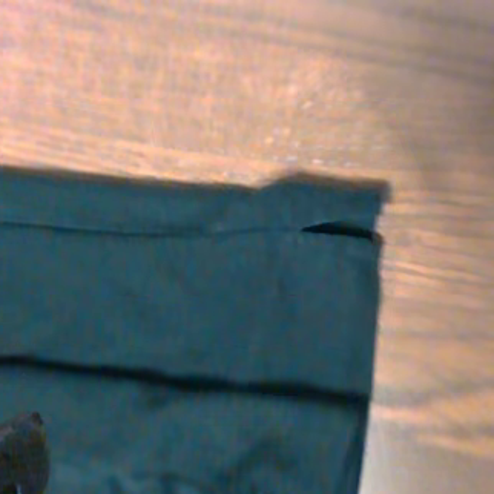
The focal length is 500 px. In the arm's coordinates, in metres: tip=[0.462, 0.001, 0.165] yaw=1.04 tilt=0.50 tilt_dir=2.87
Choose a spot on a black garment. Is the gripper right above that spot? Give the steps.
Black garment: pixel (149, 309)
Where the gripper would land: (339, 356)
Offset right in the picture ≈ -0.107 m
Offset up in the picture ≈ 0.025 m
Picture right, in the arm's axes = (cos(yaw), sin(yaw)) = (cos(1.04), sin(1.04)) = (0.506, 0.862)
Picture up, in the arm's axes = (-sin(yaw), cos(yaw)) = (-0.862, 0.506)
Move = offset right × picture right + offset up × picture up = -0.107 × (0.506, 0.862) + 0.025 × (-0.862, 0.506) = (-0.076, -0.080) m
Target = tip + move = (0.462, 0.001) + (-0.076, -0.080) = (0.386, -0.079) m
Length of the move = √((-0.076)² + (-0.080)²) = 0.110 m
Lined up (within 0.02 m)? 0.110 ≥ 0.02, so no
